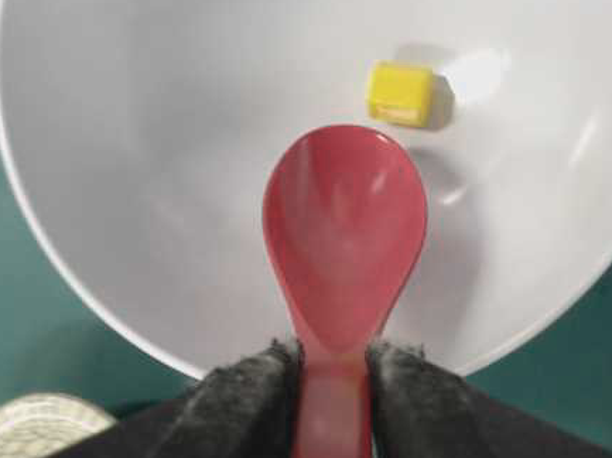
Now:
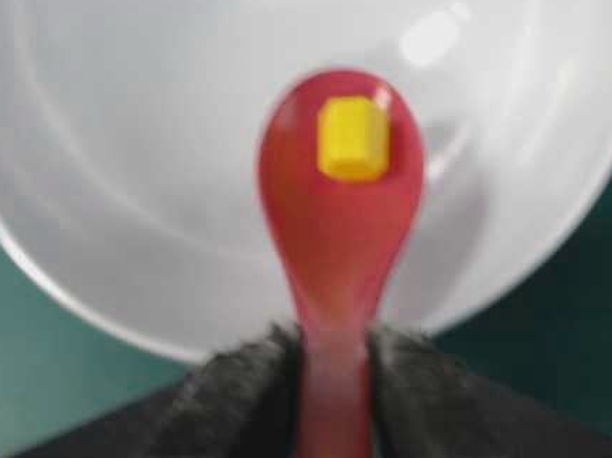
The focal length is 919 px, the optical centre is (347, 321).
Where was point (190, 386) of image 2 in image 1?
on the gripper
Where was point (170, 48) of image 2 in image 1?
out of view
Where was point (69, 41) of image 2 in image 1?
out of view
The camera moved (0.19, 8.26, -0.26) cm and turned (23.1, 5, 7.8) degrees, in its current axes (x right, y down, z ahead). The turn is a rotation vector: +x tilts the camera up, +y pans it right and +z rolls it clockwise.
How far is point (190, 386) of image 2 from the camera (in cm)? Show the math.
In image 1: it moves with the camera, so can't triangulate
Depth ≈ 12.4 cm
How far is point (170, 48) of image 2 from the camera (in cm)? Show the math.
In image 1: out of view, so can't triangulate
Depth ≈ 25.5 cm
